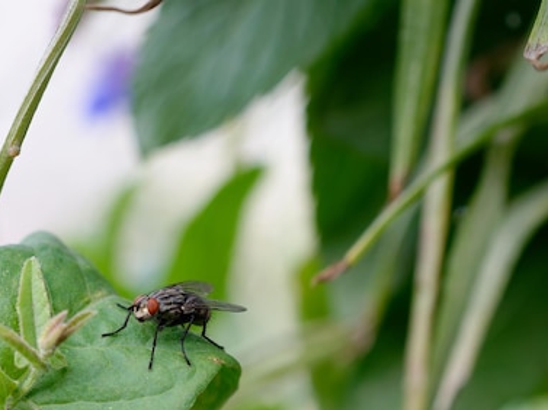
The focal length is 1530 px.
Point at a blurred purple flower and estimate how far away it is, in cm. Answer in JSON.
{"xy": [111, 83], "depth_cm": 27.8}
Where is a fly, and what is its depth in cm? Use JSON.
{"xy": [176, 311], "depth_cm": 14.3}
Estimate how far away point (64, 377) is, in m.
0.121
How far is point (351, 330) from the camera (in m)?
0.216
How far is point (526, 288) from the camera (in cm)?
20.8
